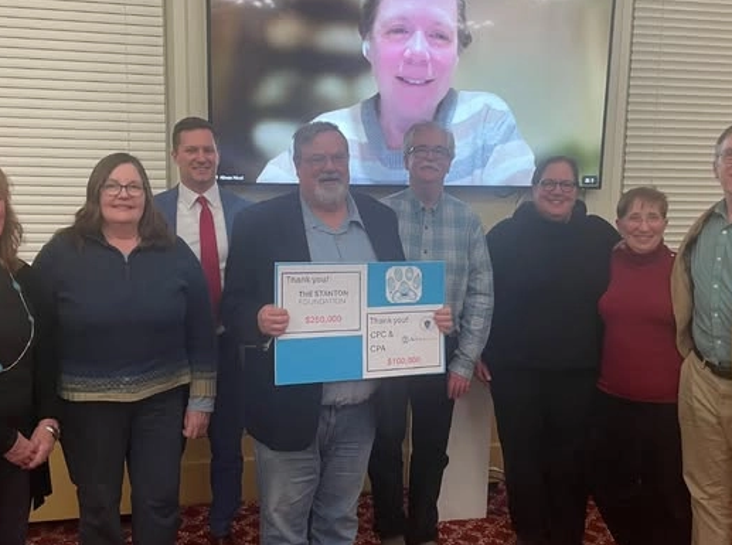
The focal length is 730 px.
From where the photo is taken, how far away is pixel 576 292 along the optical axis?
2765mm

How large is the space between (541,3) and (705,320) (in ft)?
6.47

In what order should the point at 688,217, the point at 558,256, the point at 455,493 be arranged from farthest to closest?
the point at 688,217 > the point at 455,493 > the point at 558,256

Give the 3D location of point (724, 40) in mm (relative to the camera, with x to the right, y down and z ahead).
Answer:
(1924, -1247, 3926)

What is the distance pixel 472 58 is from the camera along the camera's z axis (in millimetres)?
3631

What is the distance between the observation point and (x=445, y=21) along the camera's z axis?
3.57 meters

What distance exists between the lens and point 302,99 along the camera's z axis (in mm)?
3449

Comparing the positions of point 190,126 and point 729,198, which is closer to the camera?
point 729,198

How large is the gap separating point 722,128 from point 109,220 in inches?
132

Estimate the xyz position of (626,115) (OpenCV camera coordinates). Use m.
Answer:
(1.39, -0.84, 3.89)

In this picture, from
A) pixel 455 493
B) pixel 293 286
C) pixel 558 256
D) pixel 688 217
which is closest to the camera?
pixel 293 286

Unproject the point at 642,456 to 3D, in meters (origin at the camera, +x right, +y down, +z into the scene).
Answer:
(1.03, 0.69, 2.72)

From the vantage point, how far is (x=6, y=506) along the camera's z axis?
205 cm

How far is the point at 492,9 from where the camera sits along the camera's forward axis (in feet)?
11.8

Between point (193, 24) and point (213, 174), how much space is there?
0.95m

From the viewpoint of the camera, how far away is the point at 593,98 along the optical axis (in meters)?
3.78

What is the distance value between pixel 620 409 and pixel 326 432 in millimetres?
1177

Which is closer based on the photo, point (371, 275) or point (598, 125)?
point (371, 275)

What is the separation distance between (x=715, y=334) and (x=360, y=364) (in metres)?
1.15

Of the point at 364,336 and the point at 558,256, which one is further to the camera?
the point at 558,256

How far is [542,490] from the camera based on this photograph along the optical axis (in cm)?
299

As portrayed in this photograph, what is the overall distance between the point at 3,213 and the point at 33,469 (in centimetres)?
74

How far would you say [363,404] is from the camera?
7.47ft
